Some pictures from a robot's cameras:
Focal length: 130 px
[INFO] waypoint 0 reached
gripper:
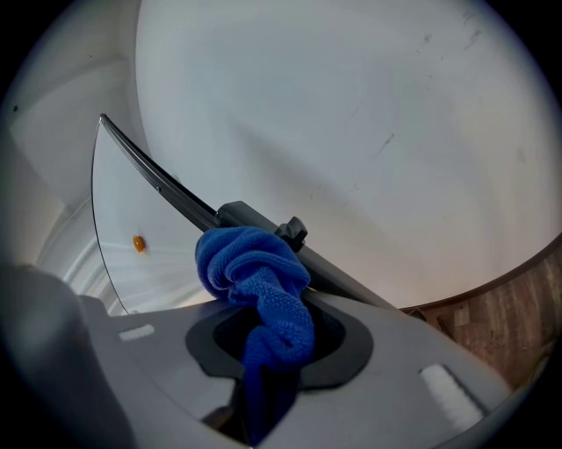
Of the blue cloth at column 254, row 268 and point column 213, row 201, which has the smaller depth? the blue cloth at column 254, row 268
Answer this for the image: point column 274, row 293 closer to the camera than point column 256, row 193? yes
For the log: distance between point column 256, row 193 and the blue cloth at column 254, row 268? 20.2 inches
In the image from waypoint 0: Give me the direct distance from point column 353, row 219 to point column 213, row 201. 30.1 inches
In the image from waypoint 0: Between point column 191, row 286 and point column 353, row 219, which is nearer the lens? point column 353, row 219
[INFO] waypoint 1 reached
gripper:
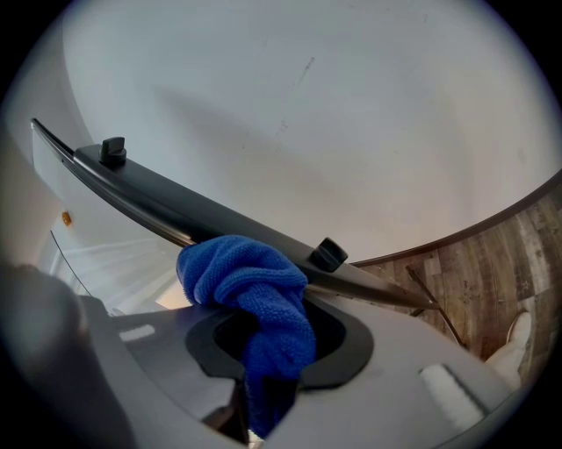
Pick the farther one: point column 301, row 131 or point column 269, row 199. point column 269, row 199
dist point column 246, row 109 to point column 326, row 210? 17.0 inches
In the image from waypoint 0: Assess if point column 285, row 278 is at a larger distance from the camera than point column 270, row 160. no
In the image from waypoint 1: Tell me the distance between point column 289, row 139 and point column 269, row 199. 10.1 inches
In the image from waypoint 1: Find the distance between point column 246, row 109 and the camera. 11.0 inches
